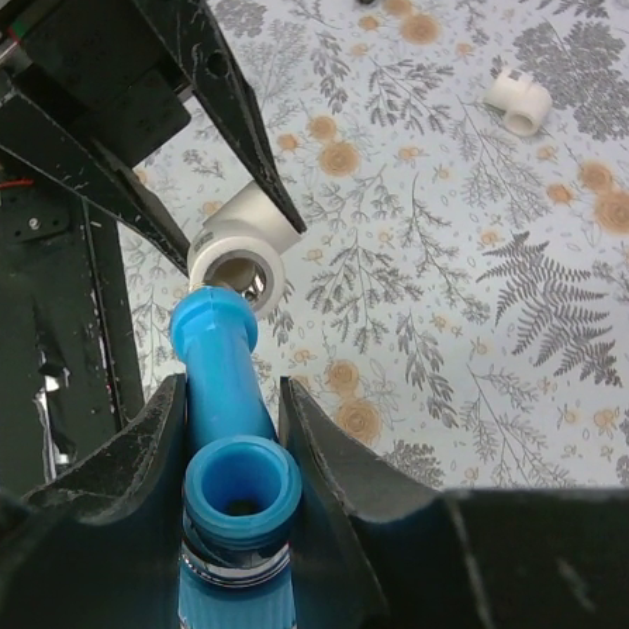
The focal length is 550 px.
**Question:** If the camera were pointing due north, would the white elbow fitting at [235, 253] be west or east of the small white fitting at [525, 103]?
**Answer:** west

**Question:** If the white elbow fitting at [235, 253] and the small white fitting at [525, 103] were both pushed rightward across the camera's view, which of the white elbow fitting at [235, 253] or the small white fitting at [525, 103] would be in the lead?
**Answer:** the small white fitting

**Question:** With a depth crop keeping only points farther than some threshold, which of the white elbow fitting at [235, 253] or the small white fitting at [525, 103] could be kept while the other is removed?
**Answer:** the small white fitting

**Question:** Leaving out the nearer of the white elbow fitting at [235, 253] and the small white fitting at [525, 103] to the camera, is the small white fitting at [525, 103] the one left?
**Answer:** yes

